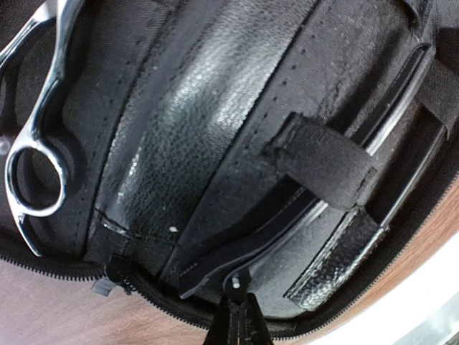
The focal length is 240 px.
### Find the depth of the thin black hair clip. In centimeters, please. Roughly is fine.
8 cm from the camera.

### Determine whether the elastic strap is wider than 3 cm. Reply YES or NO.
NO

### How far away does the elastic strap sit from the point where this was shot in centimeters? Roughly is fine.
Roughly 7 cm from the viewpoint.

